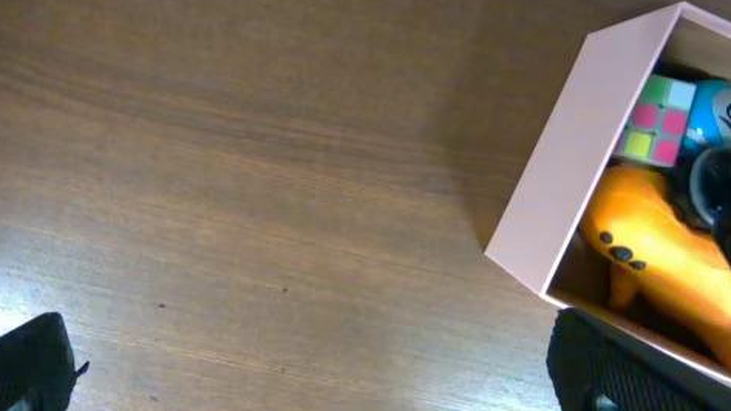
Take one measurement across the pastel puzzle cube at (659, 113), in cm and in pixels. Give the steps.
Actual size ≈ 5.7 cm
Endpoints: (643, 162), (671, 80)
Size in pixels = √((671 − 643)² + (162 − 80)²) = 87 px
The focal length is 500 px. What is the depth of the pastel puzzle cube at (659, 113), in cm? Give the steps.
Distance from the camera = focal length × actual size / size in pixels = 500 × 5.7 / 87 = 32.8 cm
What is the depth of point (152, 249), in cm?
39.9
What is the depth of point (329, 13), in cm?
38.6
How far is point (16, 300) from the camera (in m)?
0.404
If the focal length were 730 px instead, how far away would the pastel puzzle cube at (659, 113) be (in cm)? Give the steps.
Distance from the camera = focal length × actual size / size in pixels = 730 × 5.7 / 87 = 47.8 cm
